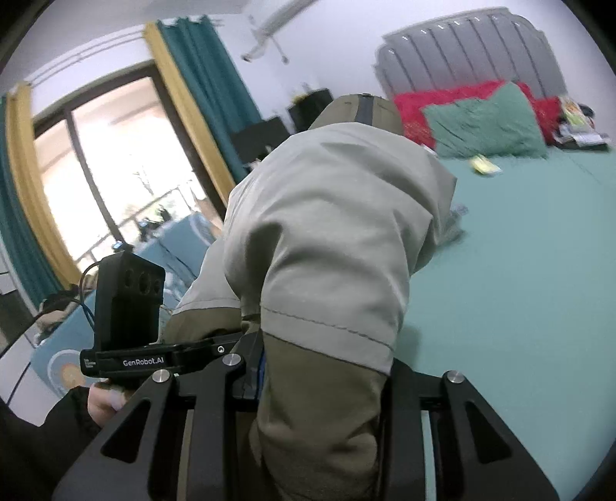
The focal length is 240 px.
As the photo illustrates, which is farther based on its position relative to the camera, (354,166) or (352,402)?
(354,166)

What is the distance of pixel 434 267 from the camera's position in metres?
0.39

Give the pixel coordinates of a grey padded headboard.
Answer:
(462, 50)

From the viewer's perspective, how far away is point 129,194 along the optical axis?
216.7 centimetres

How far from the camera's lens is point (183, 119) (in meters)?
1.32

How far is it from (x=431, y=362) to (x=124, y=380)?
30.2cm

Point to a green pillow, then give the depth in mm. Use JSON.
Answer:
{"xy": [481, 123], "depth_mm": 708}

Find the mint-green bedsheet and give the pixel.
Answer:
[520,308]

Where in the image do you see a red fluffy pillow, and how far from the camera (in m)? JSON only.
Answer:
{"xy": [429, 98], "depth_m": 1.054}

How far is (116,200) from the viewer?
6.766 ft

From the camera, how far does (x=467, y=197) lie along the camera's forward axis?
0.54 meters

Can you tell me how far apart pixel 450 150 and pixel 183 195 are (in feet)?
9.32

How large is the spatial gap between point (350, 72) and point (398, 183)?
198.2cm

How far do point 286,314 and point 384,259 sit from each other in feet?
0.12

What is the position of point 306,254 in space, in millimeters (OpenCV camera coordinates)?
(0, 0, 75)

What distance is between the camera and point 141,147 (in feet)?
7.11

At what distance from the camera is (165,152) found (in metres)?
2.39

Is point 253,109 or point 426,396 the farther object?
point 253,109

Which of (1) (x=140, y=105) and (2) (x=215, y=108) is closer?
(2) (x=215, y=108)

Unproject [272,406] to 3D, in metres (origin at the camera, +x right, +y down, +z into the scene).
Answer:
(-0.011, 0.050, 0.067)

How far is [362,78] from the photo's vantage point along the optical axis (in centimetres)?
142.8
